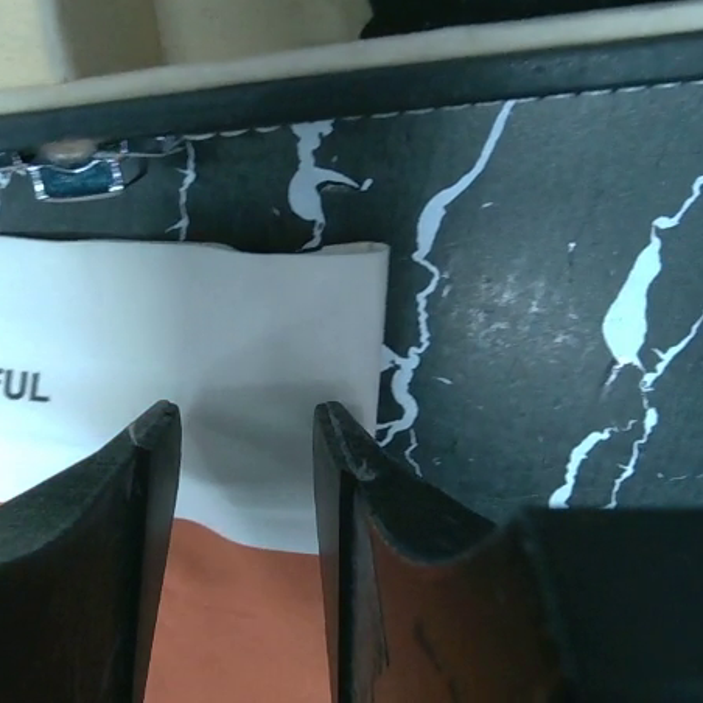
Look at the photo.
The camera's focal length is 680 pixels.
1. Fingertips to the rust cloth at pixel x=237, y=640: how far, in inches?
3.0 in
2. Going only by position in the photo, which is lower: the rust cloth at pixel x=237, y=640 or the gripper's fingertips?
the rust cloth at pixel x=237, y=640
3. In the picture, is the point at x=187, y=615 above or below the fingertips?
below
